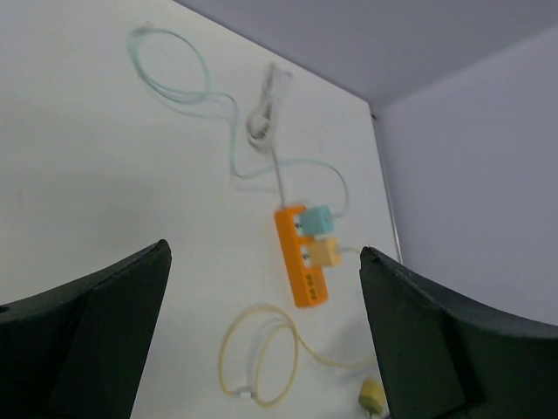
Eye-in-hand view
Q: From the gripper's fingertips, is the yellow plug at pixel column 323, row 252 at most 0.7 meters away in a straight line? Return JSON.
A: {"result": true}
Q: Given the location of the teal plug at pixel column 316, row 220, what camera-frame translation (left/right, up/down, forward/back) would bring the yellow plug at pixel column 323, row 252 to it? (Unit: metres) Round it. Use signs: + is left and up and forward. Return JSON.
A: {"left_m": 0.01, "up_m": 0.05, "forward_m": 0.00}
